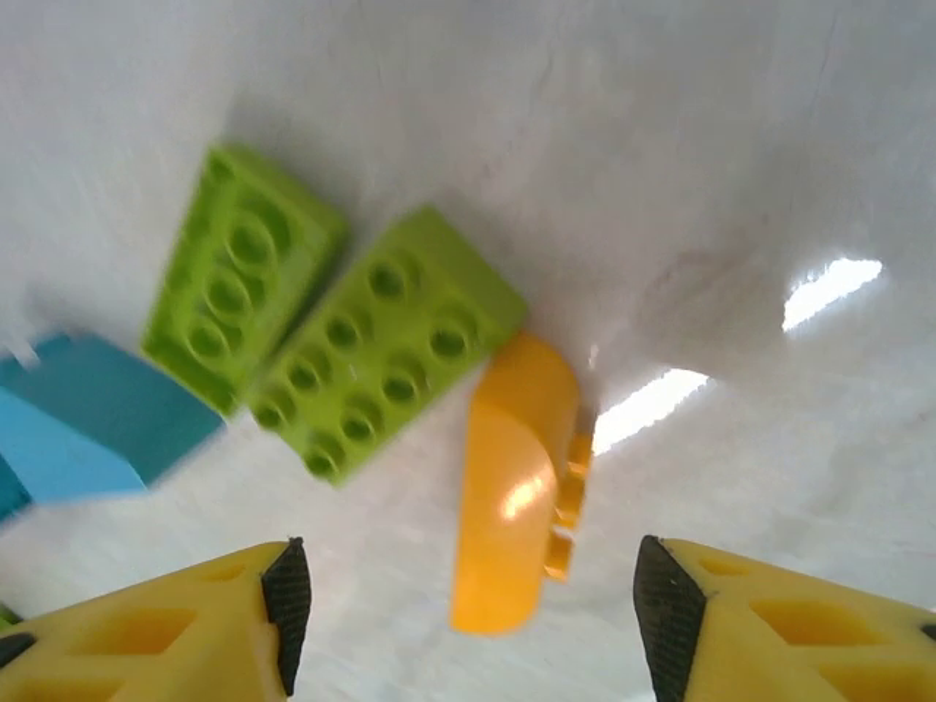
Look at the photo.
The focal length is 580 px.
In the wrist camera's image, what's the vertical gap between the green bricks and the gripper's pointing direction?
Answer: up 1.8 cm
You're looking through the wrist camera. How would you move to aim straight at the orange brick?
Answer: right 0.9 cm, up 0.3 cm
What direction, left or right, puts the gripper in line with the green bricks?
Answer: left
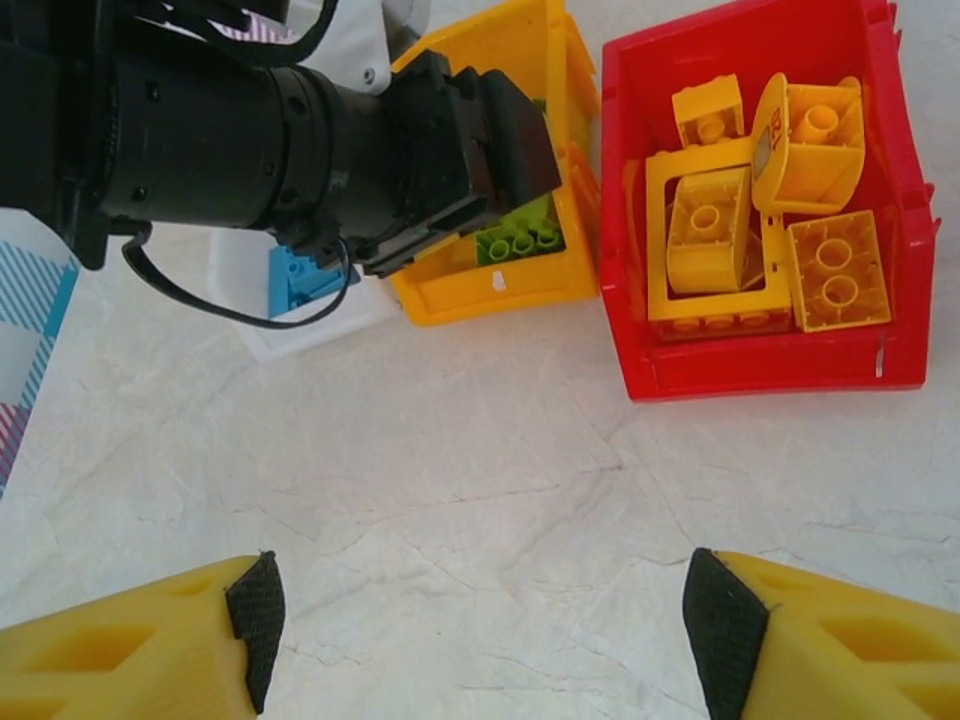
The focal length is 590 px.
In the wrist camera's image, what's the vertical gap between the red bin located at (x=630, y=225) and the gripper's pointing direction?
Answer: up 0.7 cm
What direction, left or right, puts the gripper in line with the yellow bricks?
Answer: right
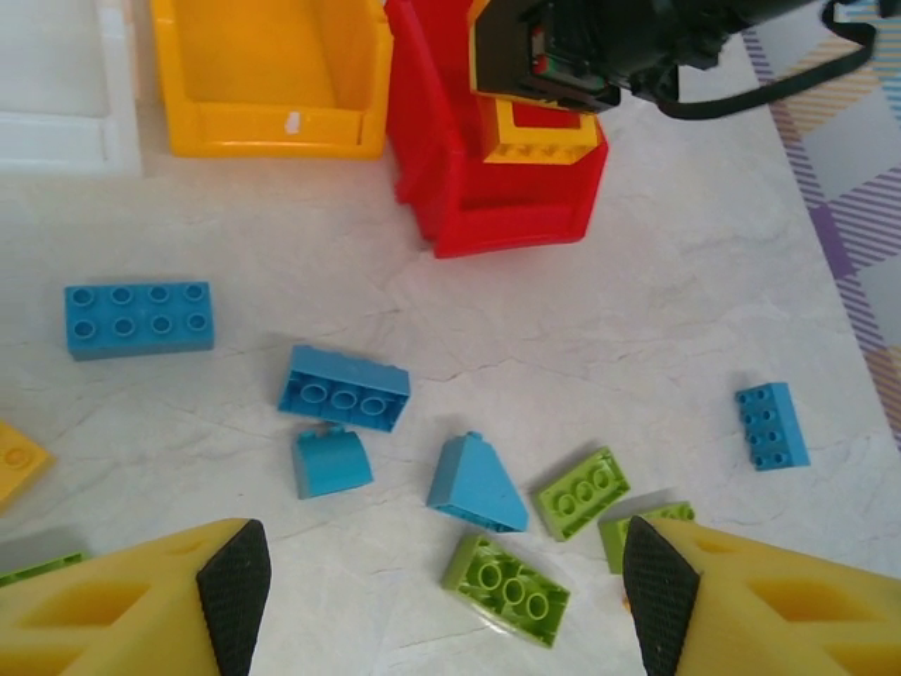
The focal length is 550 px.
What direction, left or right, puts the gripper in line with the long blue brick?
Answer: left
